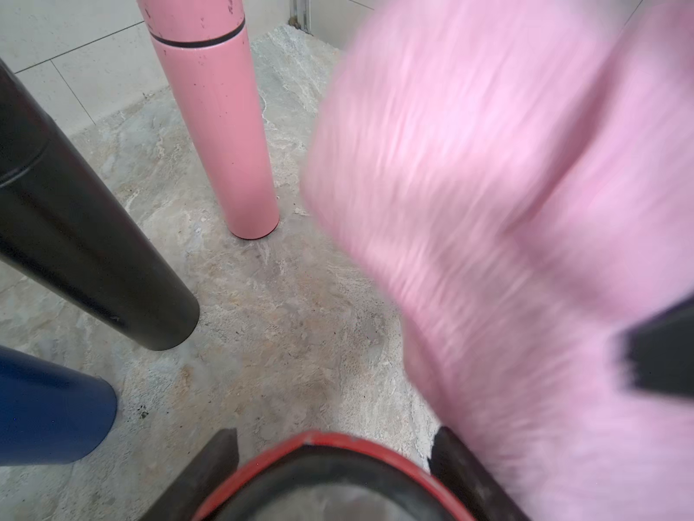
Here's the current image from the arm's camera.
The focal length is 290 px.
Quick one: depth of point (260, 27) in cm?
58.9

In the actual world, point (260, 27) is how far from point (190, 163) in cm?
36.6

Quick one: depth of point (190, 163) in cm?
39.7

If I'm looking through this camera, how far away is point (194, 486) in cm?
6.4

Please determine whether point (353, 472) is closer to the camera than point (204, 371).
yep

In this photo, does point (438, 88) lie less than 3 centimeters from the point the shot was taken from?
nope

